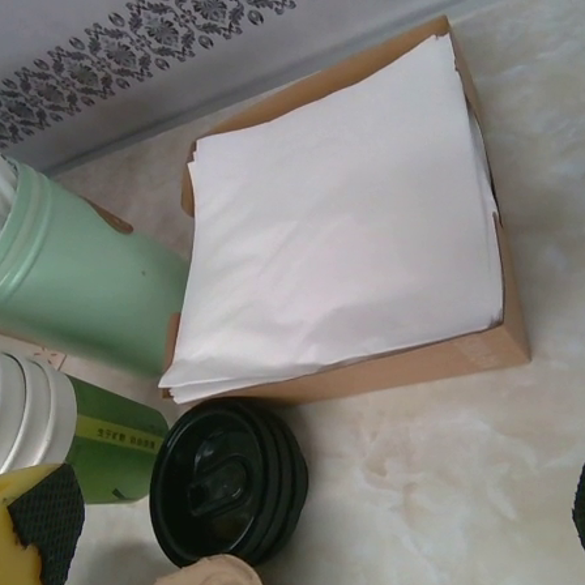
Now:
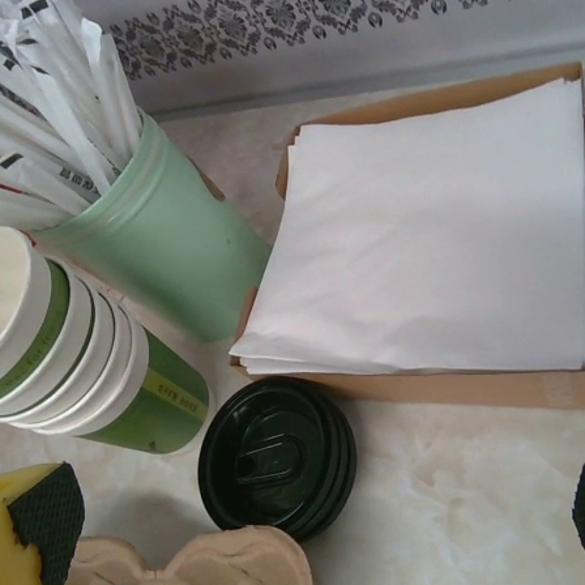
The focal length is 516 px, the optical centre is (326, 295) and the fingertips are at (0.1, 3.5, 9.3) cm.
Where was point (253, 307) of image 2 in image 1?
[179, 334]
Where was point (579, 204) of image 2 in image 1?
[468, 158]
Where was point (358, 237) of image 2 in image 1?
[267, 240]
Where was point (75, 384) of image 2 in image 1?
out of view
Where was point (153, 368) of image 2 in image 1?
[85, 414]
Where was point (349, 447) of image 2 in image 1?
[292, 455]
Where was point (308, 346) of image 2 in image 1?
[235, 362]
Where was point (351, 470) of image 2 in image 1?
[300, 478]
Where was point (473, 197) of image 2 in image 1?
[368, 175]
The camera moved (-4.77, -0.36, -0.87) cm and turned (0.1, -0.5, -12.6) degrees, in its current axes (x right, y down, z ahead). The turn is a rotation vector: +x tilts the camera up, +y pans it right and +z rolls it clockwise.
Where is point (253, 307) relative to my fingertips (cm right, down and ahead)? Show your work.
In image 1: (179, 334)
Lens distortion: small
With the camera's turn undone = (179, 334) rotated by (-0.1, 0.5, 12.6) degrees = (179, 302)
Shift in x = 179 - 253 = -74 px
Pixels from centre = 179 - 326 = -147 px
Depth = (focal length * move right - pixels from centre * move ahead) / shift = (516 * (-4.77) - (-147) * (-0.87)) / (-74) = (-2461.32 - 127.89) / (-74) = -2589.21 / (-74) = 35.0 cm
Right of the camera = (x - centre x) * depth / focal length = (253 - 326) * 35.0 / 516 = -5.0 cm
Down from the camera = (y - centre y) * depth / focal length = (307 - 295) * 35.0 / 516 = 0.8 cm
Offset = (right, down, depth) - fingertips = (-5.0, 0.8, 35.0) - (0.1, 3.5, 9.3) = (-5.1, -2.7, 25.7) cm
Between the fingers? no
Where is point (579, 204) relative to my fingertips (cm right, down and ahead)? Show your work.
In image 1: (468, 158)
Lens distortion: small
With the camera's turn undone = (468, 158) rotated by (-0.1, 0.5, 12.6) degrees = (499, 193)
Shift in x = 499 - 579 = -80 px
Pixels from centre = 499 - 326 = 173 px
Depth = (focal length * move right - pixels from centre * move ahead) / shift = (516 * (-4.77) - 173 * (-0.87)) / (-80) = (-2461.32 - (-150.51)) / (-80) = -2310.81 / (-80) = 28.9 cm
Right of the camera: about 14.3 cm
Down from the camera: about -5.2 cm
Offset = (right, down, depth) - fingertips = (14.3, -5.2, 28.9) - (0.1, 3.5, 9.3) = (14.2, -8.7, 19.6) cm
Between the fingers? no
